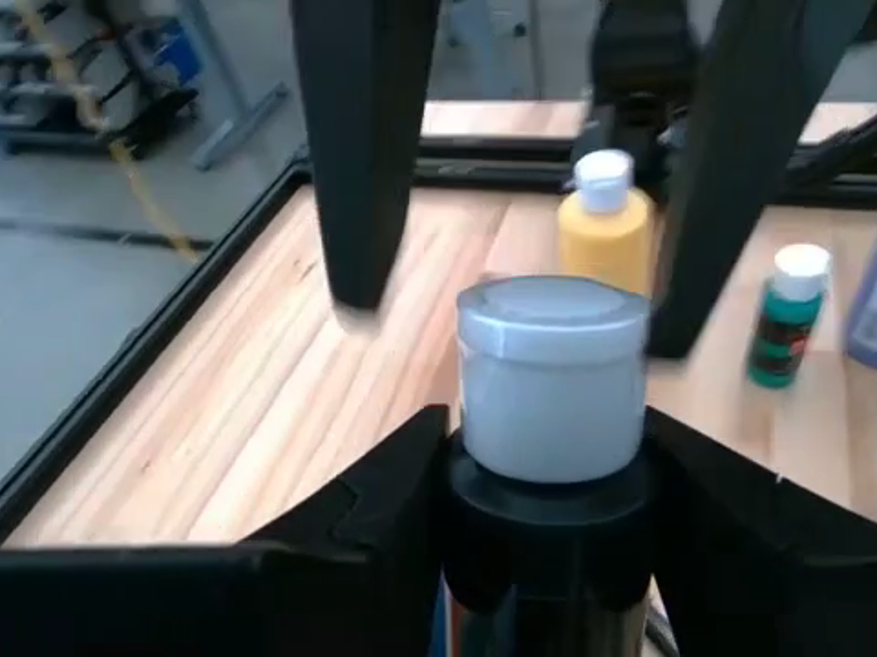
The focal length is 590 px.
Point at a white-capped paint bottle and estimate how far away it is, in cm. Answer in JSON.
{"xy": [550, 373], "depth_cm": 7.1}
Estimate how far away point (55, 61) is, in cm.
226.8
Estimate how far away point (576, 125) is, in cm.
64.6
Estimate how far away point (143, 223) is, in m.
2.268
